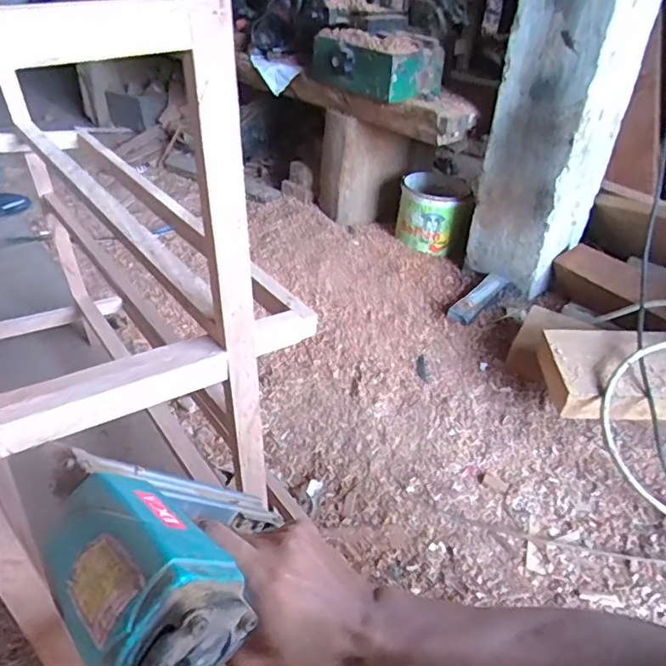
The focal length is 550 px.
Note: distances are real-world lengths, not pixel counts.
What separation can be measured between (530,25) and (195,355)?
3.150 feet

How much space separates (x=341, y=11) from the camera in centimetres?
115.9

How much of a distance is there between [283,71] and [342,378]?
809mm

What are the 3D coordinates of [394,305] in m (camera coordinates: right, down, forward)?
(0.137, -0.061, 1.216)

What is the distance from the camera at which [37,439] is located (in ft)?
1.131

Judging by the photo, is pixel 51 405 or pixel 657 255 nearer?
pixel 51 405

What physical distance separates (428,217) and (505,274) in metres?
0.246

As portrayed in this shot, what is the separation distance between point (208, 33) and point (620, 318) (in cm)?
104.2

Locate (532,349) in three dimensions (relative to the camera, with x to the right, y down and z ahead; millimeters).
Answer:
(394, 33, 1084)

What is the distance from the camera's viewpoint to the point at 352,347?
1.122m

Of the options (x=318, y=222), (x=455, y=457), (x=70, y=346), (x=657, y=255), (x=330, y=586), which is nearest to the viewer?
(x=330, y=586)

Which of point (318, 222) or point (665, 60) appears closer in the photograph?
point (665, 60)

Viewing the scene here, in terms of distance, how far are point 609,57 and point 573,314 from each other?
1.640 feet

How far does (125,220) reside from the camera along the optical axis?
0.556 metres

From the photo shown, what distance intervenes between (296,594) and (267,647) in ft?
0.108

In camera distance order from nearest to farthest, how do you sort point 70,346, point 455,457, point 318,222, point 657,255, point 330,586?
point 330,586
point 455,457
point 70,346
point 657,255
point 318,222

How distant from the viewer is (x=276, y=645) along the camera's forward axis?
0.297 metres

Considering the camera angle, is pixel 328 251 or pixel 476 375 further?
pixel 328 251

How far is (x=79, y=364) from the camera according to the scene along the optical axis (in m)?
1.043

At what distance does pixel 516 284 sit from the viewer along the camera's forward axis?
4.123ft

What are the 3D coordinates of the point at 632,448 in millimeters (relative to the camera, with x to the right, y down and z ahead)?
(523, 203, 957)

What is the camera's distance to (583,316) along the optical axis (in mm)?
1162

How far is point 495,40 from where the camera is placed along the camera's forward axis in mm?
2055
